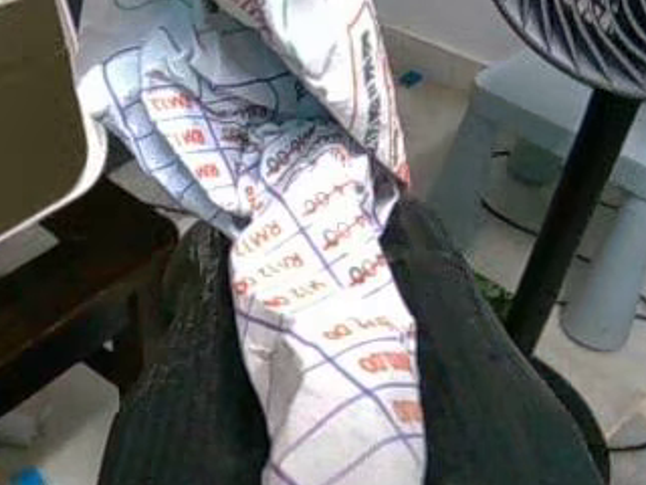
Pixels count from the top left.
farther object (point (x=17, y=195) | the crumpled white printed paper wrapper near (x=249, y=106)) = point (x=17, y=195)
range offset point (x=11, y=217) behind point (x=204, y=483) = 14 inches
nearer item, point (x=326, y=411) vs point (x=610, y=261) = point (x=326, y=411)
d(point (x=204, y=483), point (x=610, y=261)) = 42 inches
